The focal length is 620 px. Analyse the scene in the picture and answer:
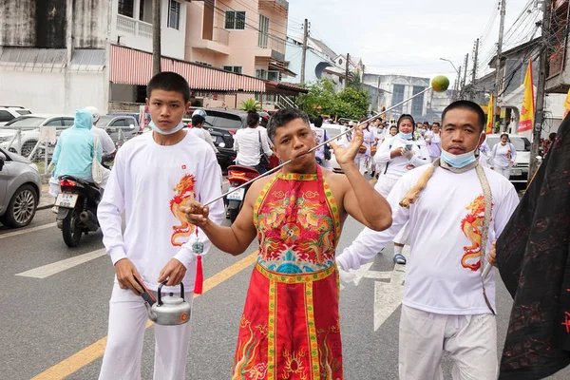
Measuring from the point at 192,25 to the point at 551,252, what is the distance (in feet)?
114

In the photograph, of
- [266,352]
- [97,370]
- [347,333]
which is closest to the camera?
[266,352]

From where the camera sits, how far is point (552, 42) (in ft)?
68.9

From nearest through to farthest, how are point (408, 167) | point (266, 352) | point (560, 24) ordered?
point (266, 352) < point (408, 167) < point (560, 24)

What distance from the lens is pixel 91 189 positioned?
8242 mm

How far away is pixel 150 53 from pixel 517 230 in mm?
24641

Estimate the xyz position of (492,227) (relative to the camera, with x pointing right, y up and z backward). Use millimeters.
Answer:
(1083, -196, -3221)

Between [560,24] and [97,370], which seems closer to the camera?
[97,370]

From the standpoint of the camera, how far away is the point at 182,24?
32781 millimetres

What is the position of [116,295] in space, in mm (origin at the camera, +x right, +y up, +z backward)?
(-881, -553, -3223)

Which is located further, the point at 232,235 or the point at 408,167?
the point at 408,167

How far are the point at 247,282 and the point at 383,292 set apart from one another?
1474 millimetres

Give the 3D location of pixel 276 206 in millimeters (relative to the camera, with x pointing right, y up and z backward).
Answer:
(-37, -75, -2795)

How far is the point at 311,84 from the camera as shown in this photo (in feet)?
161

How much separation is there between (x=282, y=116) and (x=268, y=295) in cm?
82

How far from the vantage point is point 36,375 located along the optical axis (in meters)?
4.17

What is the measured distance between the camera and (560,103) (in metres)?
35.9

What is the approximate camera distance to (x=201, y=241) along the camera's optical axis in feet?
10.4

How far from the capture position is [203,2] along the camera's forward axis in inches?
1378

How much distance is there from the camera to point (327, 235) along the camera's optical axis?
9.02 feet

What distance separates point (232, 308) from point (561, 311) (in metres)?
4.41

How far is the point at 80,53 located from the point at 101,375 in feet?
86.2
